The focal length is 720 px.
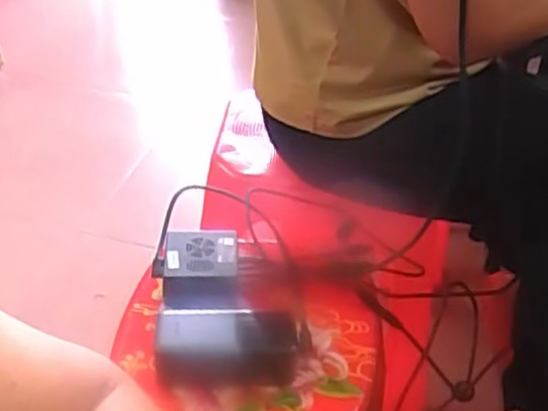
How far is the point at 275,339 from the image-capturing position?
668mm

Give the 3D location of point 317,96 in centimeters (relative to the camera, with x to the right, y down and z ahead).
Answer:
(5.2, -12.9, 85.3)

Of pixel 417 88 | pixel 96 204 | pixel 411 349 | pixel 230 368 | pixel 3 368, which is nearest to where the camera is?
pixel 3 368

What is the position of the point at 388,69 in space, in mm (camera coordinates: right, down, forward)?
(135, -161, 846)

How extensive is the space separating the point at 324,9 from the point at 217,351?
15.72 inches

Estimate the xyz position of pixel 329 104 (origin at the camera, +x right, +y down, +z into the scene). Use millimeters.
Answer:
(67, -121, 859)

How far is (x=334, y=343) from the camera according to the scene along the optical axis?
2.369ft

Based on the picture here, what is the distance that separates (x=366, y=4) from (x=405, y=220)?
12.20 inches

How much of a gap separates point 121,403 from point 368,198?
2.236 ft

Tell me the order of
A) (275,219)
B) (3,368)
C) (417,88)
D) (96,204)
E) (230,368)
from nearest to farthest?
(3,368)
(230,368)
(417,88)
(275,219)
(96,204)

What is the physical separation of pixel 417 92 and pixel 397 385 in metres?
0.342

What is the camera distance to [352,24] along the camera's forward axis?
802 millimetres

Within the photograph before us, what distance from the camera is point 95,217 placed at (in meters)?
2.021

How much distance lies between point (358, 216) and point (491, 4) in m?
0.340

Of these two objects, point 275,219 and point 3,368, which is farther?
point 275,219

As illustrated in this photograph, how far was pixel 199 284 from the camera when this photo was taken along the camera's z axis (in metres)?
0.731

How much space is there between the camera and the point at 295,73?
0.900 metres

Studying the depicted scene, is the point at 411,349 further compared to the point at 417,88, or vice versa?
the point at 417,88

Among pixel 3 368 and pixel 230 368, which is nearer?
pixel 3 368

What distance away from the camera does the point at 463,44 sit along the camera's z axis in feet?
2.589

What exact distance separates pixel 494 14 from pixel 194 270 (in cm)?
40.2

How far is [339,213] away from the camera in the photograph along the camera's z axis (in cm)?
96.1

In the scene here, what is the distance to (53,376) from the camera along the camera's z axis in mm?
296
